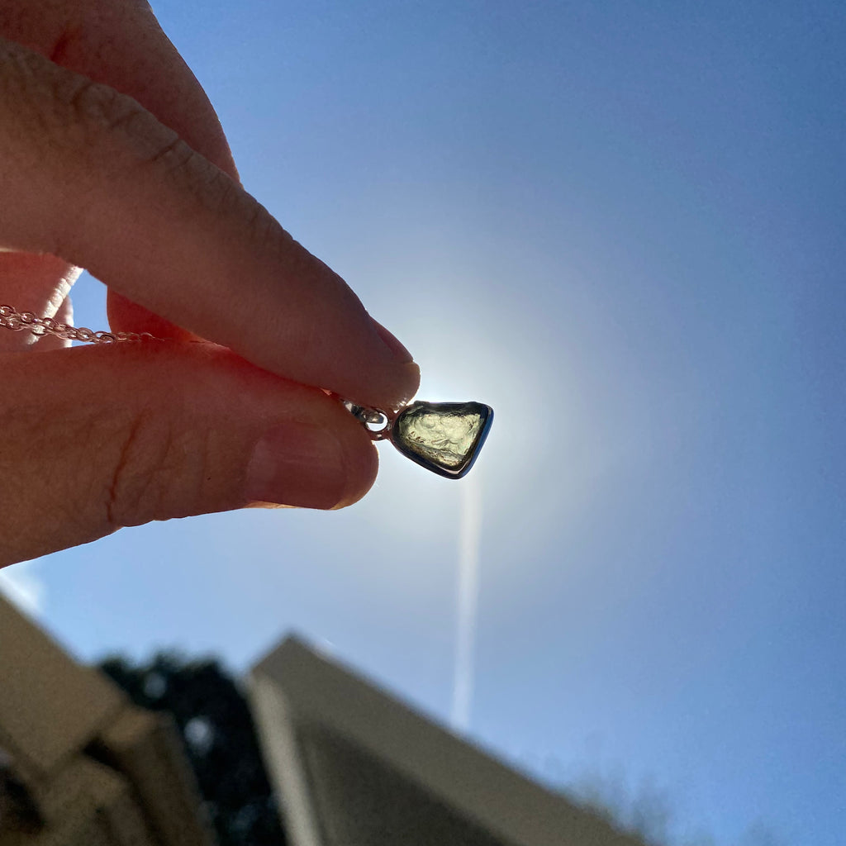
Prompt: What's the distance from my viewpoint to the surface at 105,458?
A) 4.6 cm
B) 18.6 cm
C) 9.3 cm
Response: C

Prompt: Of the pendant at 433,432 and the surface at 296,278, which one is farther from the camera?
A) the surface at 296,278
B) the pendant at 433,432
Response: B

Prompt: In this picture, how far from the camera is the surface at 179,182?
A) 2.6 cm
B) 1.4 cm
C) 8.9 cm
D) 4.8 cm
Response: C

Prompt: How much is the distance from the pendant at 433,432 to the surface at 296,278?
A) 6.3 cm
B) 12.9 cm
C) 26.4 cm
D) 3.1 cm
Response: D

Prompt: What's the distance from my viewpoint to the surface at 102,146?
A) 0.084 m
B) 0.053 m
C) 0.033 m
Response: A

